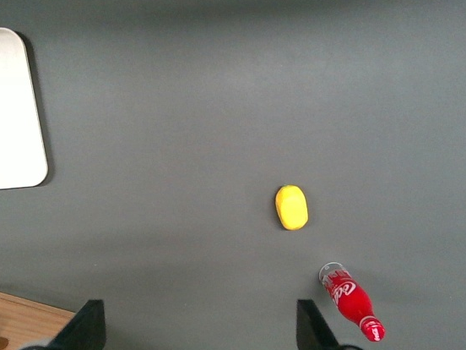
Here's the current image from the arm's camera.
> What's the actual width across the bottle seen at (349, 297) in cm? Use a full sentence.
The bottle seen at (349, 297) has a width of 4.9cm.
